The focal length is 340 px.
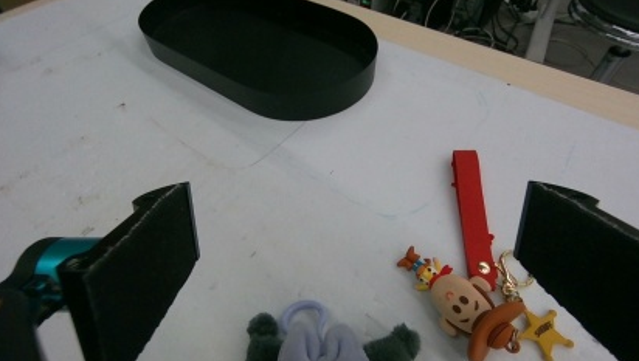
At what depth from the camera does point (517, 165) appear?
10.50 inches

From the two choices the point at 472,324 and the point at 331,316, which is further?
the point at 331,316

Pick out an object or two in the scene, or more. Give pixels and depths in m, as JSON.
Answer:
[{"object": "plush toy", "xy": [328, 344], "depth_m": 0.154}, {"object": "oval tray", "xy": [317, 99], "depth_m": 0.291}, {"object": "cowboy keychain", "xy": [462, 299], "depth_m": 0.184}]

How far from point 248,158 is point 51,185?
0.162 meters

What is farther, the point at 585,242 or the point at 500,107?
the point at 500,107

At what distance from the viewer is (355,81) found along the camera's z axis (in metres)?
0.298

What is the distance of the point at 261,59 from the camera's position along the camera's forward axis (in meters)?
0.368

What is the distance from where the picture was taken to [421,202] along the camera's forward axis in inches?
9.81

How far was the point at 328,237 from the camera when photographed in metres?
0.234

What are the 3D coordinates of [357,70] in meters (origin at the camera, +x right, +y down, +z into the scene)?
(0.039, -0.113, 0.347)

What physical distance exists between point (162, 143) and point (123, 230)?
25.4 centimetres

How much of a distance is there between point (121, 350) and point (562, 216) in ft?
0.315

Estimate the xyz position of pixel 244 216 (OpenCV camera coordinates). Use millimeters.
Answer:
(-55, 26, 248)

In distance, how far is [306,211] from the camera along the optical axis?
249 millimetres

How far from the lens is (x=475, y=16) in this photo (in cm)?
149.6

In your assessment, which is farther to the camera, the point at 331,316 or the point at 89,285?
the point at 331,316

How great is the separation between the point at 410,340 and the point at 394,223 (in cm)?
8.4

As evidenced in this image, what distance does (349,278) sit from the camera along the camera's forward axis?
21.6 centimetres
